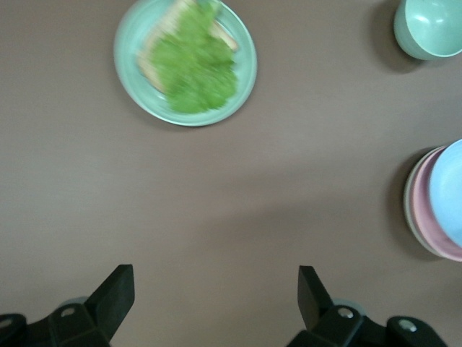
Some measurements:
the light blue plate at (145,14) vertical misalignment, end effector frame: Up by 0.28 meters.
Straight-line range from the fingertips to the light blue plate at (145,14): 0.40 meters.
